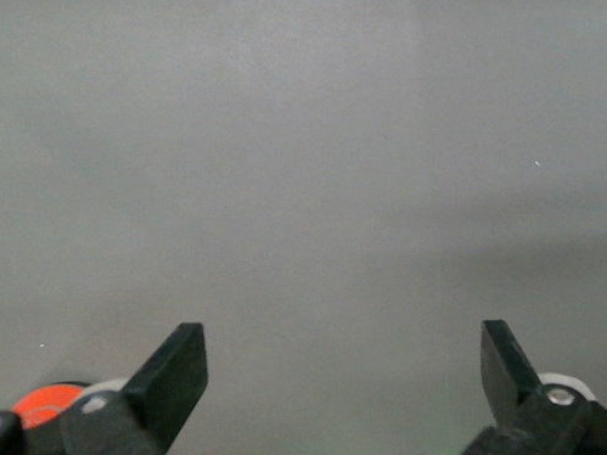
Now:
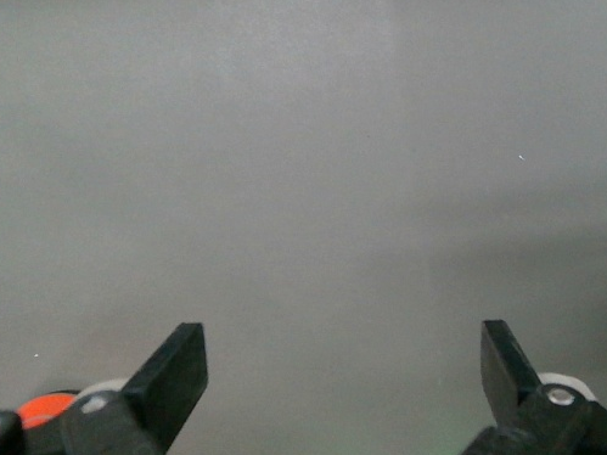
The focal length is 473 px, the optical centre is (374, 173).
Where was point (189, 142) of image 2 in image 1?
[205, 137]
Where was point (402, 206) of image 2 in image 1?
[416, 207]
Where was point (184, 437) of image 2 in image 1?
[187, 432]
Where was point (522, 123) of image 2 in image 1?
[539, 129]
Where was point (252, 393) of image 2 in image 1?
[258, 390]
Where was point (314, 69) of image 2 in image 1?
[334, 68]
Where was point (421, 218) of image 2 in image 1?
[435, 220]
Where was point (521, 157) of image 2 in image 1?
[537, 163]
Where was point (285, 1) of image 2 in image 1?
out of view
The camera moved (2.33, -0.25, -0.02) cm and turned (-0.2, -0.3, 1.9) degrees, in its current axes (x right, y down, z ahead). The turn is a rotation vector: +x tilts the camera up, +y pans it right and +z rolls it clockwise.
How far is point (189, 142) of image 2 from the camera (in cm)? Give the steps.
Match in image 1: (205, 137)
Lens distortion: small
Without the rotation = (205, 137) rotated by (0.2, 0.3, -1.9) degrees = (207, 141)
Shift in x = 207 - 189 = 18 px
Pixels from centre = 207 - 374 = -167 px
Depth = (focal length * move right - pixels from centre * move ahead) / shift = (473 * 2.33 - (-167) * (-0.02)) / 18 = (1102.09 - 3.34) / 18 = 1098.75 / 18 = 61.0 cm
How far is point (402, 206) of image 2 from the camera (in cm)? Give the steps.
Match in image 1: (416, 207)
Lens distortion: small
Without the rotation = (416, 207) rotated by (0.2, 0.3, -1.9) degrees = (420, 204)
Shift in x = 420 - 402 = 18 px
Pixels from centre = 420 - 374 = 46 px
Depth = (focal length * move right - pixels from centre * move ahead) / shift = (473 * 2.33 - 46 * (-0.02)) / 18 = (1102.09 - (-0.92)) / 18 = 1103.01 / 18 = 61.3 cm
